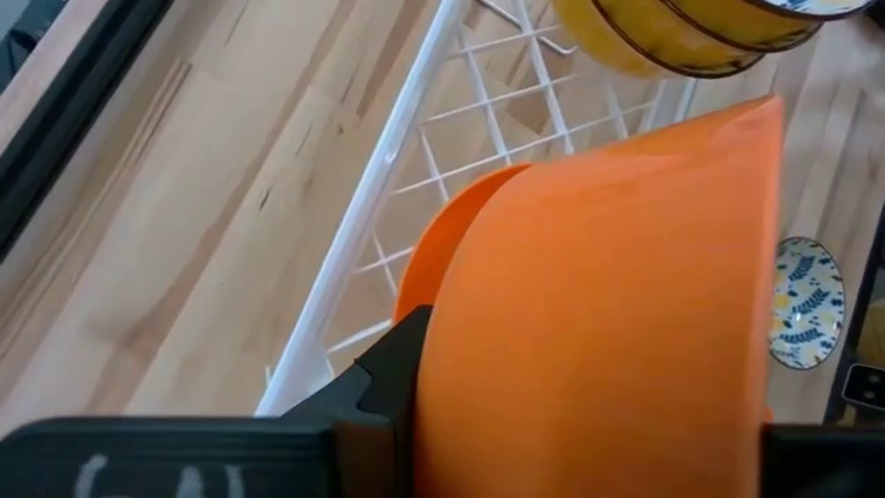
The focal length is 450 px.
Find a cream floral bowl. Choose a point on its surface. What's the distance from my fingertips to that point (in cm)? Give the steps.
Where the fingertips would meet: at (486, 331), depth ≈ 11.0 cm
Cream floral bowl: at (809, 289), depth ≈ 44.3 cm
Ahead = object depth - fingertip depth = 44.3 - 11.0 = 33.3 cm
Right of the fingertips ≈ 35.4 cm
Down from the fingertips ≈ 1.8 cm
Straight-line distance = sqrt(ahead^2 + right^2 + down^2) = sqrt(33.3^2 + 35.4^2 + 1.8^2) = 48.6 cm
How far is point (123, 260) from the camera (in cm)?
27.5
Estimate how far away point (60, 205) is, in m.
0.264
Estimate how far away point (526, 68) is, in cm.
37.8
